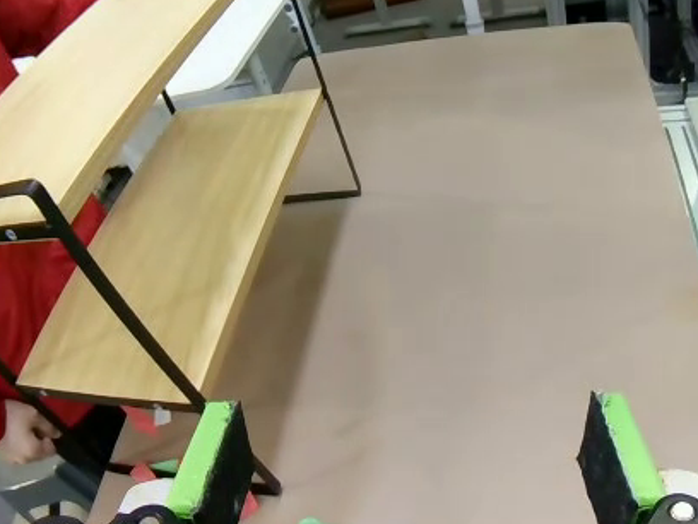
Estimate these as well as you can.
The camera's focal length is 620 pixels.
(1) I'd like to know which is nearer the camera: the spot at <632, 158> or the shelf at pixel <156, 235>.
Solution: the shelf at pixel <156, 235>
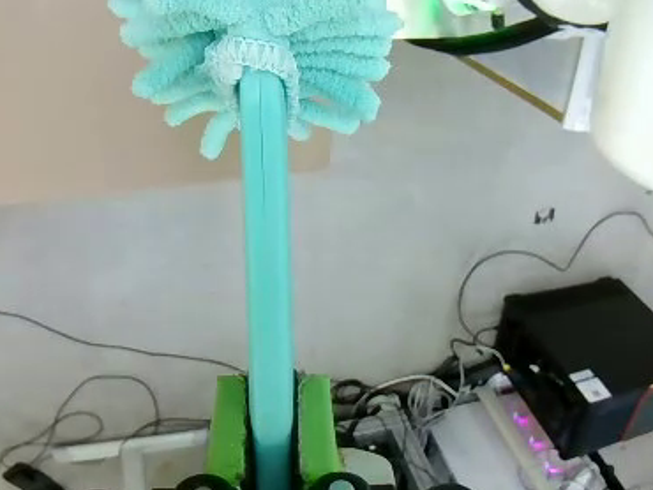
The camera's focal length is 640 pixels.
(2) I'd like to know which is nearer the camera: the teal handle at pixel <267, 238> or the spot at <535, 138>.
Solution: the teal handle at pixel <267, 238>
